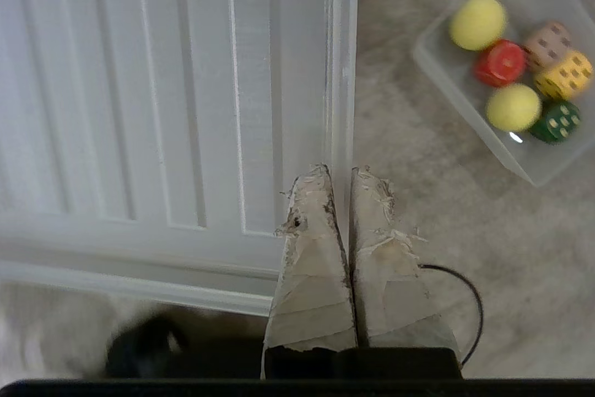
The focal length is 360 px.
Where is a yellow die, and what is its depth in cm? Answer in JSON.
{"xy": [563, 80], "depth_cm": 47.5}
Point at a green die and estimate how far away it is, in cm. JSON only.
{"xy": [558, 122], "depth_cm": 49.1}
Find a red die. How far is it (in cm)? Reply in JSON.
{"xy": [499, 66], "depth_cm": 47.2}
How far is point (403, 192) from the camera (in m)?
0.563
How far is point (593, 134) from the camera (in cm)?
47.9
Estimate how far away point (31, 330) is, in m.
0.618
